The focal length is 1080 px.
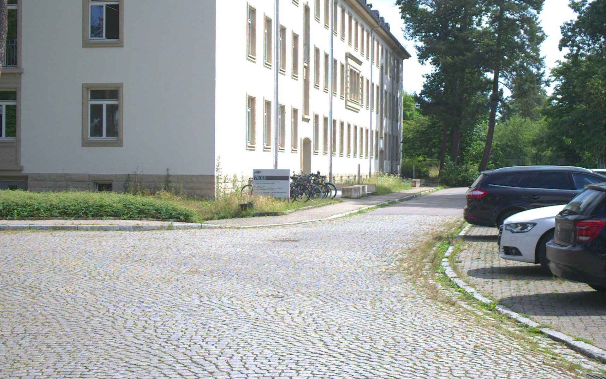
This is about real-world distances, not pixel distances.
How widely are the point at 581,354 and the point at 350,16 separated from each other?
5698 centimetres

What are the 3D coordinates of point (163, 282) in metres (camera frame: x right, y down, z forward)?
(-1.73, 1.22, 13.67)

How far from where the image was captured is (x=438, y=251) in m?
19.2

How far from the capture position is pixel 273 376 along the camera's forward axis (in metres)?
7.68

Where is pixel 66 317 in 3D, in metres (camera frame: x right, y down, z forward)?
(-2.31, 1.29, 10.65)

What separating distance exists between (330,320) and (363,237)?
12.5m

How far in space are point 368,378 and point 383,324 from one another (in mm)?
2624

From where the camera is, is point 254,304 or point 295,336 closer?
point 295,336

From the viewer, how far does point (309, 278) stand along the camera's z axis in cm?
1439

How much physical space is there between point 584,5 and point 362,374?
60933mm

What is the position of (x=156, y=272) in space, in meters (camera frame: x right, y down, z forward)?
(-2.00, 1.19, 14.94)

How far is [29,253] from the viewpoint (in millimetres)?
17578

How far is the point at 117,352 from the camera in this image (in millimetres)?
8437

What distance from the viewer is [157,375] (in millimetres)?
7714

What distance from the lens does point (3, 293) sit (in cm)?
1250

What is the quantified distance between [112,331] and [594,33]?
5584 cm

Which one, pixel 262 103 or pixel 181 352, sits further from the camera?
pixel 262 103

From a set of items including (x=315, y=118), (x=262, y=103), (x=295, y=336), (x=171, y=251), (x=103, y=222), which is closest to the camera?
(x=295, y=336)

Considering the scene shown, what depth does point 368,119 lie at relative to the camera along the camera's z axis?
7359 cm

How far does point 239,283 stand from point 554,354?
5273 mm

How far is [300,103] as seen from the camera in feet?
167

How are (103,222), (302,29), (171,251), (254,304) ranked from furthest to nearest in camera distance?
(302,29), (103,222), (171,251), (254,304)

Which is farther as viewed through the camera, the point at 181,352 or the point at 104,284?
the point at 104,284
